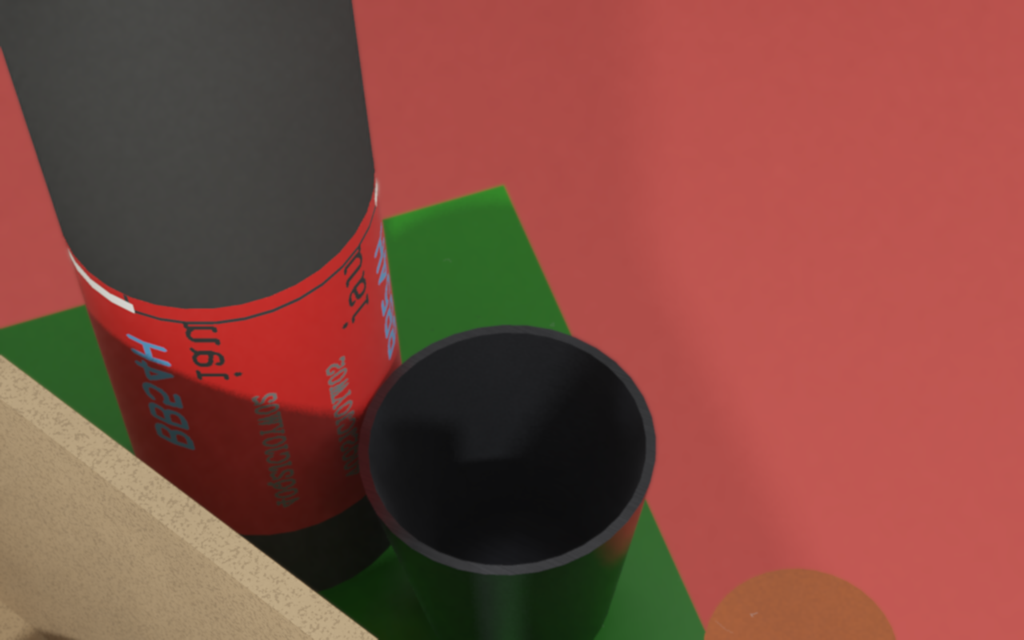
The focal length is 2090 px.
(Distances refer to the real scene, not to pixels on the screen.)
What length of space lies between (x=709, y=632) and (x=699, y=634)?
0.342 metres

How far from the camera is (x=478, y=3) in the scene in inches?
78.70

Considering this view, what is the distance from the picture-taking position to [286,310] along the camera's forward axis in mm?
559

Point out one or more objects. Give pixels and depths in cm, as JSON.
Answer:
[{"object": "cup", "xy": [510, 480], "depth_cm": 67.5}]

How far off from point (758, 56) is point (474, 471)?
1.331 metres

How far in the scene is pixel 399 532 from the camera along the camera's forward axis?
1.931 feet

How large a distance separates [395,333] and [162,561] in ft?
0.454

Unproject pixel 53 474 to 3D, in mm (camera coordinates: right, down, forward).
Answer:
(-116, 39, 531)

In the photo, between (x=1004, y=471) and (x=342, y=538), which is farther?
(x=1004, y=471)

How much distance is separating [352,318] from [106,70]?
0.125 meters

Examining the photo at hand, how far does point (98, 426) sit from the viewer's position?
717 millimetres

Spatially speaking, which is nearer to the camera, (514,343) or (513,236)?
(514,343)

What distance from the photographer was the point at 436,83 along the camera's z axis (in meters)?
1.938

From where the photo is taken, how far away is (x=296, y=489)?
2.052ft

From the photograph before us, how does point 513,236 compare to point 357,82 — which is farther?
point 513,236

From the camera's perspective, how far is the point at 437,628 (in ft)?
2.127

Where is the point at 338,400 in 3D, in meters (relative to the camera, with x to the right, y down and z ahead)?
(-0.050, 0.023, 0.604)

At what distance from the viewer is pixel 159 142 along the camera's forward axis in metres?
0.498
